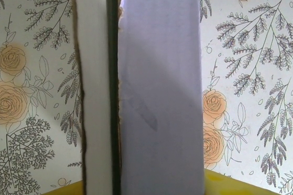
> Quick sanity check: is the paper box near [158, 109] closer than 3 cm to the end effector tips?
no
